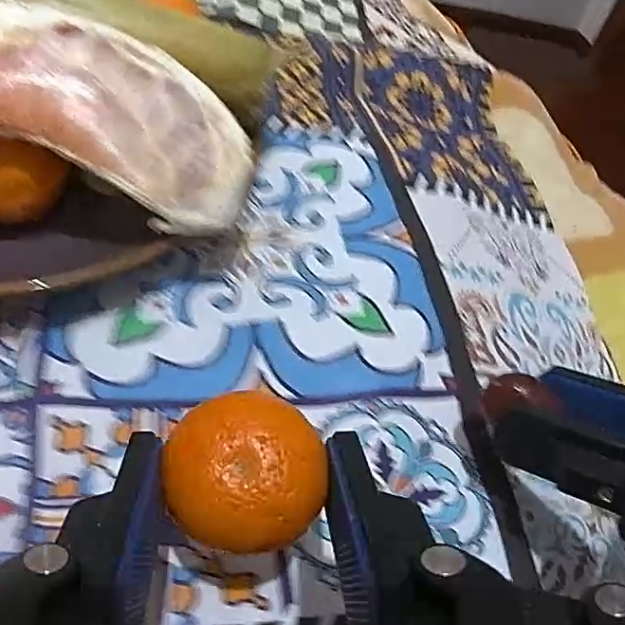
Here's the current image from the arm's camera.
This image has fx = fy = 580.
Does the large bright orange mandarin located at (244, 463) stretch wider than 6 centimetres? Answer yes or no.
No.
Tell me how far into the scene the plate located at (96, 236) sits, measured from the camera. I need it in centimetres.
19.1 centimetres.
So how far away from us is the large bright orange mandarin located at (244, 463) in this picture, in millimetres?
104 millimetres.
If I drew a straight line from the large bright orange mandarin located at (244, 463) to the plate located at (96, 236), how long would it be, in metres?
0.113 metres.
